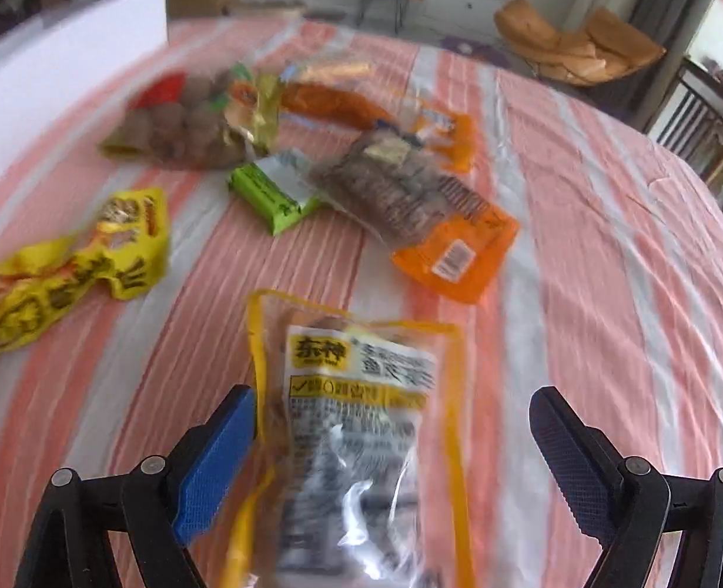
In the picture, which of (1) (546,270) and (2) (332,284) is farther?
(1) (546,270)

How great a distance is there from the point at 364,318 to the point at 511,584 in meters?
0.135

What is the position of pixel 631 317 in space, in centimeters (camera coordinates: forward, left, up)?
(18.3, -17.1, -1.5)

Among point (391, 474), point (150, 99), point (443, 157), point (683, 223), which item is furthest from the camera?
point (683, 223)

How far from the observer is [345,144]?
235 mm

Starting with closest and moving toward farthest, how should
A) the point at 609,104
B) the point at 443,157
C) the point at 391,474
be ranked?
the point at 391,474 → the point at 443,157 → the point at 609,104

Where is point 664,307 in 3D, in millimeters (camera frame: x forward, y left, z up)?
(192, -216, -11)

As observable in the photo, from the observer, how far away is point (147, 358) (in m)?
0.138

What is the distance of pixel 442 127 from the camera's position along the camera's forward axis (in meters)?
0.258

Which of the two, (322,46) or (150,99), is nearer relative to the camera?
(150,99)

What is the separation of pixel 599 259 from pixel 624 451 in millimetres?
132

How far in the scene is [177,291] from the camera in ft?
0.519

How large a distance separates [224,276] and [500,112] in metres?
0.300

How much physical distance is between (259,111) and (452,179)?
4.93 inches

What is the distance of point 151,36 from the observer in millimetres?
313

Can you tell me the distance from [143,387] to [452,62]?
453 mm

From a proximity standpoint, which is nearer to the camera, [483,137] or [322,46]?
[483,137]

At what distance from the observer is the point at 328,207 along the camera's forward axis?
20.0cm

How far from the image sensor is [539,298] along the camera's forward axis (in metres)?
0.181

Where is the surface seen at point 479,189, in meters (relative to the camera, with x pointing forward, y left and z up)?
(0.226, -0.079, 0.071)

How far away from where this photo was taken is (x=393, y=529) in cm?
9.3

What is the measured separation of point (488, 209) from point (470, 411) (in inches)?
4.86

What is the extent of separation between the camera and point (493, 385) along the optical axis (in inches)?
5.94
